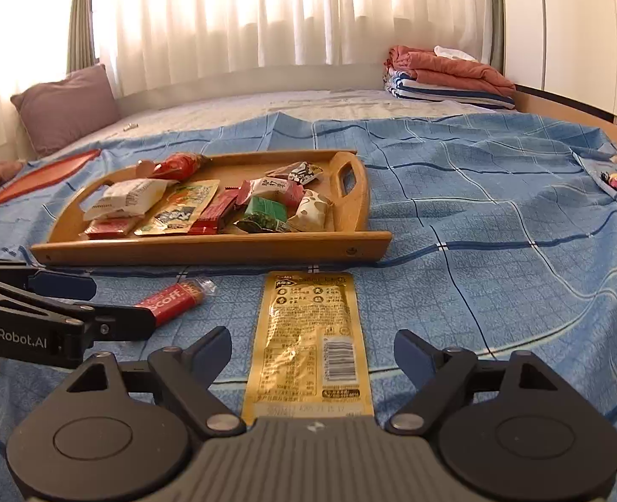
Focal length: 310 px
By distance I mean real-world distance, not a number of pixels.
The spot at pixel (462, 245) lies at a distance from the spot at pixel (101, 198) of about 38.3 cm.
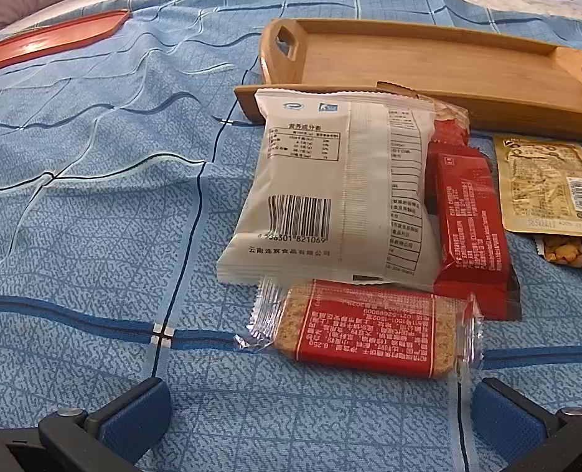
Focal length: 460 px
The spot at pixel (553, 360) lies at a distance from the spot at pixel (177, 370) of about 13.8 cm.
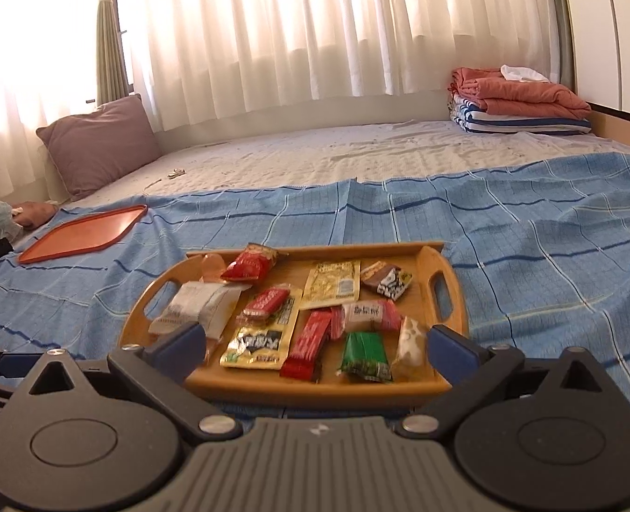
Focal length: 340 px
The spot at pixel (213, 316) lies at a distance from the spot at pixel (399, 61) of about 144.6 cm.
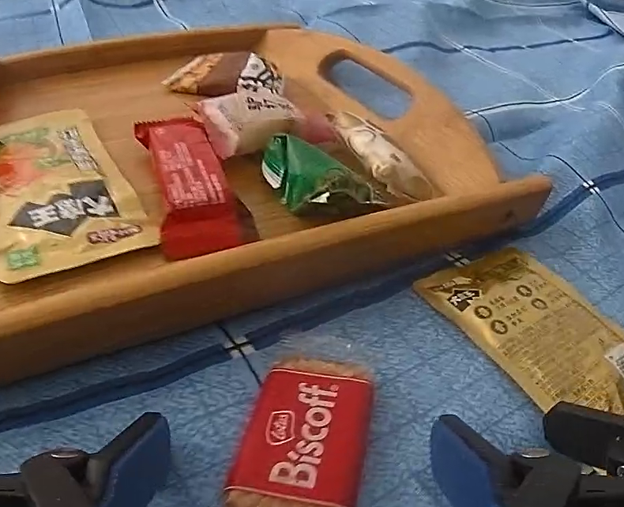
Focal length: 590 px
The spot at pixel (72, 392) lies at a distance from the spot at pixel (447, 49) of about 41.2 cm.
